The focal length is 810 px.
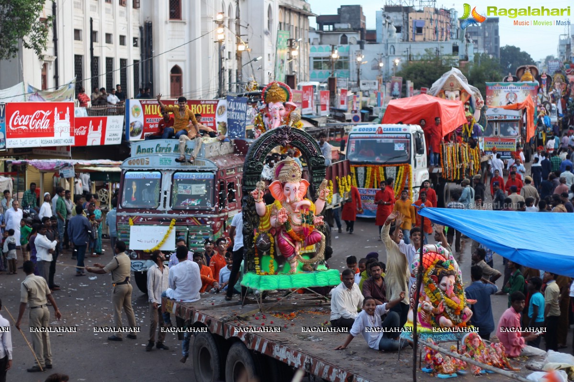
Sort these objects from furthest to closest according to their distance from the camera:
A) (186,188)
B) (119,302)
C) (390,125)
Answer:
(390,125) → (186,188) → (119,302)

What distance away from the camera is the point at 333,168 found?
2070 cm

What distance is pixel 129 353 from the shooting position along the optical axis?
39.8 feet

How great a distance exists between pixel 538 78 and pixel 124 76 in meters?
27.7

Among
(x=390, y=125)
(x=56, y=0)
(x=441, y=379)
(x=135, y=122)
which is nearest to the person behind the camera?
(x=441, y=379)

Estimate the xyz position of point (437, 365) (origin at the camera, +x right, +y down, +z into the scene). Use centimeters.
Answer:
(143, 167, 775)

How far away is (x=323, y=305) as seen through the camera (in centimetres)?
1076

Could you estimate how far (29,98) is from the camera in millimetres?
25266

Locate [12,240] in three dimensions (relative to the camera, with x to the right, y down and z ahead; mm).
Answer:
(-5962, 1086, 17672)

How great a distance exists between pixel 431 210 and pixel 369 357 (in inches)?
70.9

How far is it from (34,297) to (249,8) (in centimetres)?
5219

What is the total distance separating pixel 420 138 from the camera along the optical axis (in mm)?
22781

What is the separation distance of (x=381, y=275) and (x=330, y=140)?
3081 centimetres

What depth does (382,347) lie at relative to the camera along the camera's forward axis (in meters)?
8.56

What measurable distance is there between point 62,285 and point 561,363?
11523mm

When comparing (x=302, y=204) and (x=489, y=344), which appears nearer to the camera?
(x=489, y=344)

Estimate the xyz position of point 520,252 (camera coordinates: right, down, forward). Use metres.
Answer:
(2.09, 0.55, 7.27)

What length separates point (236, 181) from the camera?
16094 millimetres

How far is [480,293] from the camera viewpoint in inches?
388

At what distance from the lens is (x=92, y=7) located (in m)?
39.3

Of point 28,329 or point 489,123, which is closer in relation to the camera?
point 28,329

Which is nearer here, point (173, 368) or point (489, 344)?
point (489, 344)

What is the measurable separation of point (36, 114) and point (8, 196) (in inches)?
224
